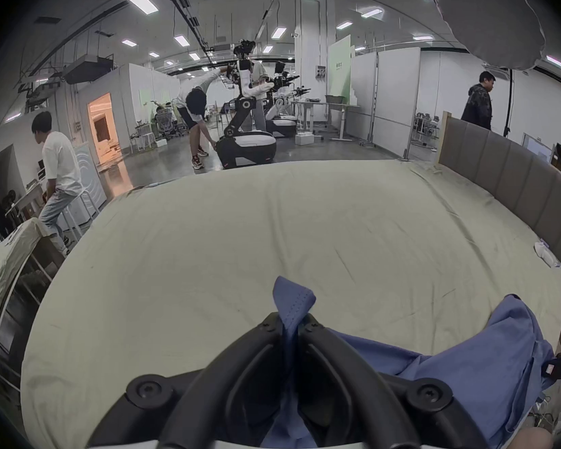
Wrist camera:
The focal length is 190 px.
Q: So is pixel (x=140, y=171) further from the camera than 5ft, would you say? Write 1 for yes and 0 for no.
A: 1
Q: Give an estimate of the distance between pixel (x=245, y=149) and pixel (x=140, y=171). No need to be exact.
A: Approximately 8ft
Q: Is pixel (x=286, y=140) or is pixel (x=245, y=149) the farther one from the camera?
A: Pixel (x=286, y=140)
